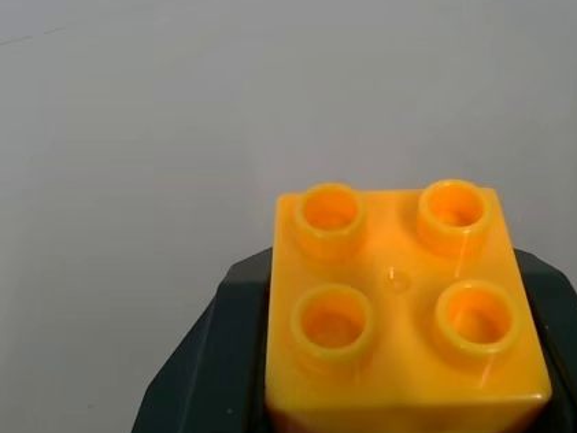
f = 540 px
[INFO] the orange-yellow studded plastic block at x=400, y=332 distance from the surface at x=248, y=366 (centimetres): 2
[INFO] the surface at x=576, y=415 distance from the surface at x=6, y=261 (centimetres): 11
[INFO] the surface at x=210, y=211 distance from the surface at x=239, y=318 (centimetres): 6
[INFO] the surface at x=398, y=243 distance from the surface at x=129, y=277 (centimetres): 6
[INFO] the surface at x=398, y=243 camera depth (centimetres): 7
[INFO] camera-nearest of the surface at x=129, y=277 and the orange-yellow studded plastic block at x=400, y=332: orange-yellow studded plastic block at x=400, y=332
